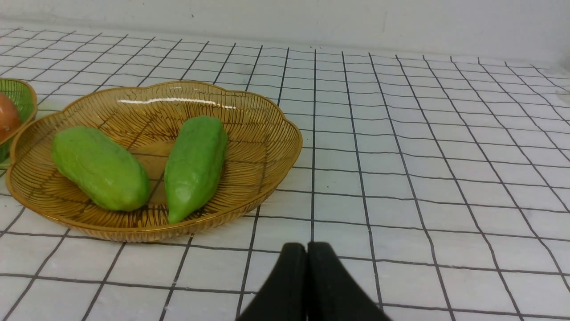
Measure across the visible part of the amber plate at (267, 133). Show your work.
Actual size ~ 24.5 cm
Opposite edges: (6, 180), (302, 145)
Size in the image = sqrt((302 - 6)**2 + (180 - 145)**2) = 298 px
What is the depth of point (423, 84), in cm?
63.7
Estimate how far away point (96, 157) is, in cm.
33.6
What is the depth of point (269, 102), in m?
0.457
